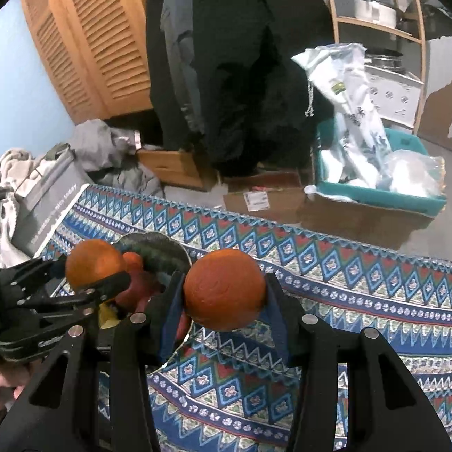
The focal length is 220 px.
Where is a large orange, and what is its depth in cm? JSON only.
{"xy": [225, 283], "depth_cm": 9.7}
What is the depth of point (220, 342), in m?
0.231
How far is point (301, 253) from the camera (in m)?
0.289
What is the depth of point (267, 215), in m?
0.715
